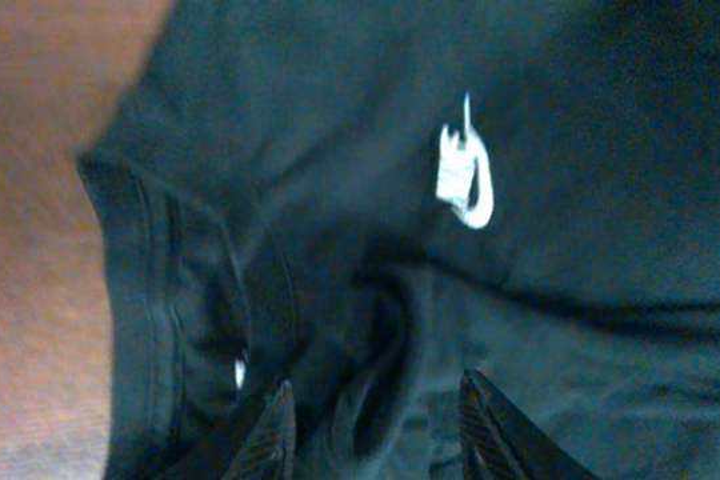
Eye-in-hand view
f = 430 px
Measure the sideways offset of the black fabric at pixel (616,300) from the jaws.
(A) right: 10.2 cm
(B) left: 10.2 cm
A
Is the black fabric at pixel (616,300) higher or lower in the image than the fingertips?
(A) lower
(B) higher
B
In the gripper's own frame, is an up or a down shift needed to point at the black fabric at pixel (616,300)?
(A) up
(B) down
B
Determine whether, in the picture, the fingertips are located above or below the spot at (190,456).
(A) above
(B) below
A
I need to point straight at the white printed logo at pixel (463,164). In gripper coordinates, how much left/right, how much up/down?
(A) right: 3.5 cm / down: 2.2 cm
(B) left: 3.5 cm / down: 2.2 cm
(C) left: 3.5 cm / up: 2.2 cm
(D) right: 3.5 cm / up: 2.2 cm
D
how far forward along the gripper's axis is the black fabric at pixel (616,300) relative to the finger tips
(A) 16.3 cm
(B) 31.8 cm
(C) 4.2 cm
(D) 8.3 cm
D
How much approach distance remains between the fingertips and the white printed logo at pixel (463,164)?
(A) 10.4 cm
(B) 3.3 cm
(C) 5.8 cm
A
